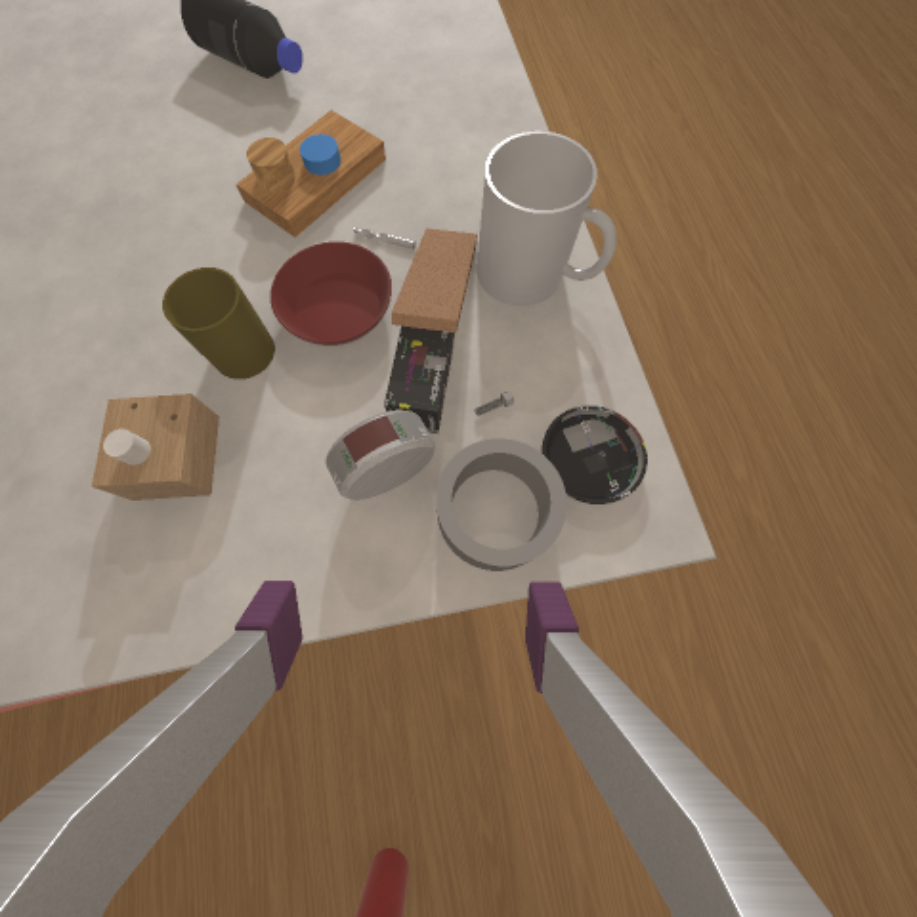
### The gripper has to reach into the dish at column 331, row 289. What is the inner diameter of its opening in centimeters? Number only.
11

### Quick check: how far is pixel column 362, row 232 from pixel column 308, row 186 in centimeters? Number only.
8

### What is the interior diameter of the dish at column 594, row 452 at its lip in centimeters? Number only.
8

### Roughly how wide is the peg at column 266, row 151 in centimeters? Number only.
4

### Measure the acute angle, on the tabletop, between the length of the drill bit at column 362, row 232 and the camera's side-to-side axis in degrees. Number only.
18

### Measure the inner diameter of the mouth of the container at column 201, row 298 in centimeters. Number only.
6

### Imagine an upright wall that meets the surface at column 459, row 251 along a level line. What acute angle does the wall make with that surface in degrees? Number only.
68

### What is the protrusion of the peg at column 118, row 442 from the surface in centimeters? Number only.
2

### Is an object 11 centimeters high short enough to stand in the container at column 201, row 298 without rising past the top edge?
no

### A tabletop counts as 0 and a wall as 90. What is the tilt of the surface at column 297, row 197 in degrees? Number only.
2

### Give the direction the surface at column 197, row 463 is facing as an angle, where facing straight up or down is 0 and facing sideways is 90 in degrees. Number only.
90

